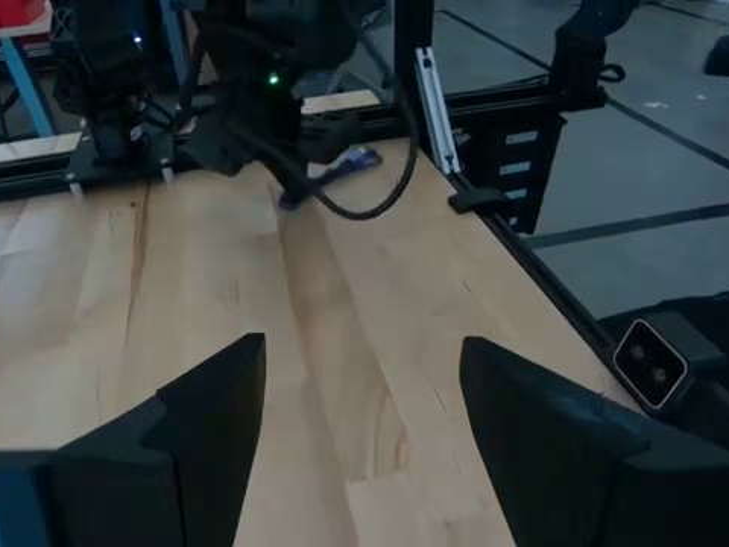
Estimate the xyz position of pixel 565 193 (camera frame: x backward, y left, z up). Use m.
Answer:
(-2.182, -0.860, 0.343)

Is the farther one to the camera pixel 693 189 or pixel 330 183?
pixel 693 189

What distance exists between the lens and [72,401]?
0.329 meters

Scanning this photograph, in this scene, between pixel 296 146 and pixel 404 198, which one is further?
pixel 404 198

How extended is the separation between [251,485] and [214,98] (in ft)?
1.017

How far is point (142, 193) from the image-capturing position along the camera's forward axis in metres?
0.558

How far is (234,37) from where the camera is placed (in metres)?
0.382

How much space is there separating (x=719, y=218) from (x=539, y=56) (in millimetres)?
1977

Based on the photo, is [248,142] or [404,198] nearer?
[248,142]

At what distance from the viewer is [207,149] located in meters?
0.414

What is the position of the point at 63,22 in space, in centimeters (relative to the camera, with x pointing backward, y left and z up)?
(-49.0, 31.5, 26.3)

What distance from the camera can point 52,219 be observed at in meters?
0.517

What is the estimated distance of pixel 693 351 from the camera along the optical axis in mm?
293

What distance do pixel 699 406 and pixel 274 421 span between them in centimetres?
25.4

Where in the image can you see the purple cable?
(350,164)

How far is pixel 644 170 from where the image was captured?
2332 millimetres

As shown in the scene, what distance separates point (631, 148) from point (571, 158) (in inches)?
13.16

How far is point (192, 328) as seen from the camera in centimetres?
38.5
